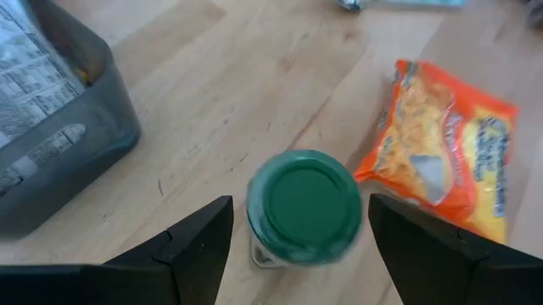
Would the gripper still be short of the snack bag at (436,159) after advancing 20 centimetres in the direction it points?
=> no
In this wrist-cam shot, is the snack bag right of the fingers?
=> yes
